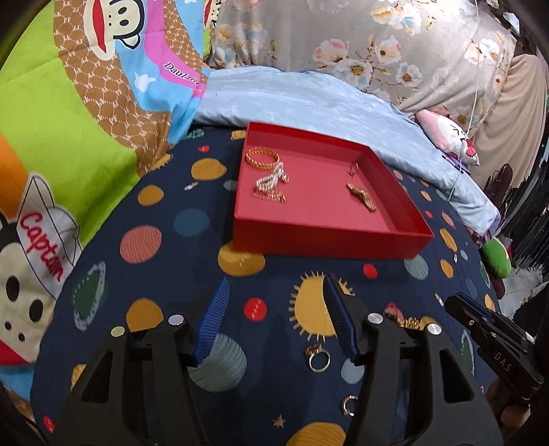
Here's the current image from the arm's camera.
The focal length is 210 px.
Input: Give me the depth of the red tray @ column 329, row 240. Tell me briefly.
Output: 198 millimeters, roughly.
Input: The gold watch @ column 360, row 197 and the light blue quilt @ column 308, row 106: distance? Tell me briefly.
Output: That's roughly 373 millimeters.
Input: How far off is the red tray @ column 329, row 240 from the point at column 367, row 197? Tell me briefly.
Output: About 157 millimeters, straight-line.
